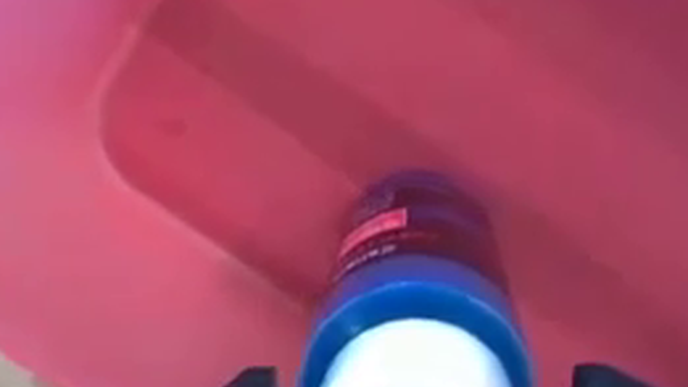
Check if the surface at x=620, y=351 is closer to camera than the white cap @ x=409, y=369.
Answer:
No.
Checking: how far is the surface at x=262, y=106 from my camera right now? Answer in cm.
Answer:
19.0 cm.
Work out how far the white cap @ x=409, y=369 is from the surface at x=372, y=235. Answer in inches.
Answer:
1.8 in.
